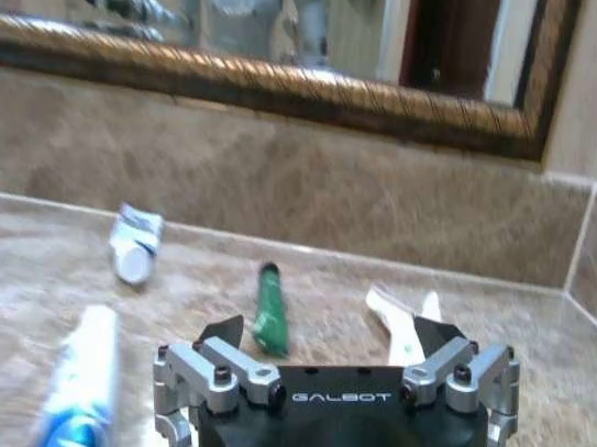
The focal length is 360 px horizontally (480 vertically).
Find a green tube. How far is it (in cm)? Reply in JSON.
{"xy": [269, 312], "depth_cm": 32.9}
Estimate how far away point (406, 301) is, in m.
0.424
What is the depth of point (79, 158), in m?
0.473
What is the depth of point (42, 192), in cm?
48.3
